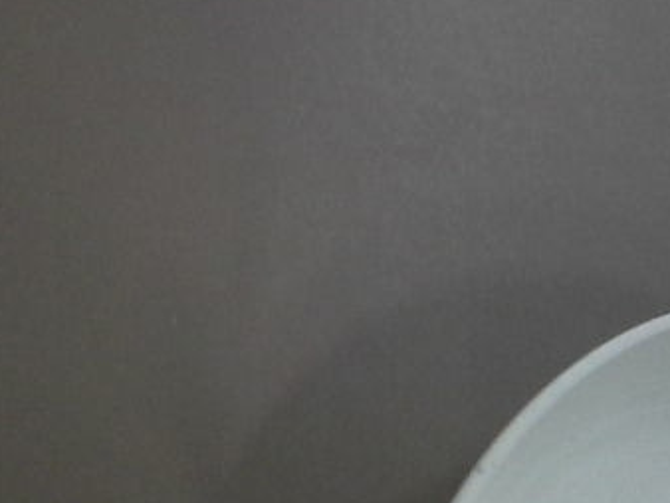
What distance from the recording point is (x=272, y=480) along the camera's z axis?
0.637ft

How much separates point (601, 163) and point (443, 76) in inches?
1.89

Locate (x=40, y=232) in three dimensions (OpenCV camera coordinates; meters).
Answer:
(-0.064, -0.004, 0.199)

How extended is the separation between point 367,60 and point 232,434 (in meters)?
0.102

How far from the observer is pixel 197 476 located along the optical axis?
18.8cm

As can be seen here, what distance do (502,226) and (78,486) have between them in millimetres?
119

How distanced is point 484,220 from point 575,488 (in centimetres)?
7.2

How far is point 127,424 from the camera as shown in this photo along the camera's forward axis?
189 millimetres

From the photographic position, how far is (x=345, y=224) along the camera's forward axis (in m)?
0.220

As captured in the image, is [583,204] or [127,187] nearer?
[127,187]

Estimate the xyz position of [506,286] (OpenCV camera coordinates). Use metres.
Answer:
(0.042, 0.009, 0.228)

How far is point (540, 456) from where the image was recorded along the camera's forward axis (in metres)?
0.184

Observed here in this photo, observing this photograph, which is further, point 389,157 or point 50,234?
point 389,157

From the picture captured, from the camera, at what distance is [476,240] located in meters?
0.230

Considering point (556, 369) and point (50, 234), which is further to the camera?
point (556, 369)

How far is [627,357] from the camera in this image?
0.616ft

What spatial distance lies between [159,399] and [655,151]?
0.493ft

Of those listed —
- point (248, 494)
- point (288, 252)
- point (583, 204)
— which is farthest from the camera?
point (583, 204)

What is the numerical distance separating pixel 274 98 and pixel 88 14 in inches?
1.87

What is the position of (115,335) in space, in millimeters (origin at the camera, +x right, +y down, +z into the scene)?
(-47, 18, 194)

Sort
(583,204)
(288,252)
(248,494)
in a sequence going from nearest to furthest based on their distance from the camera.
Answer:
(248,494) → (288,252) → (583,204)

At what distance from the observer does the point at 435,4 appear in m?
0.251

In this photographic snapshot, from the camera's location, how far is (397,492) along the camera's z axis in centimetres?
20.1
